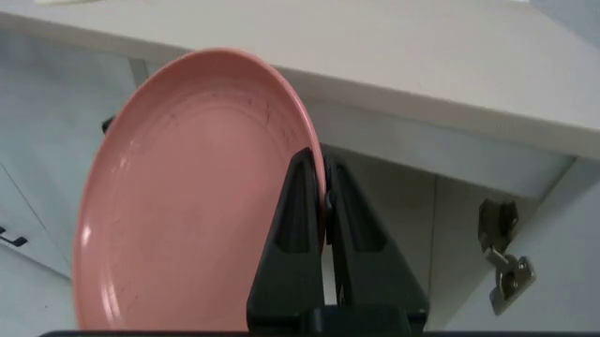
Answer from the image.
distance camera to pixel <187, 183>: 165 mm.
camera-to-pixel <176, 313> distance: 149 mm.
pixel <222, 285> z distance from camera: 143 mm.
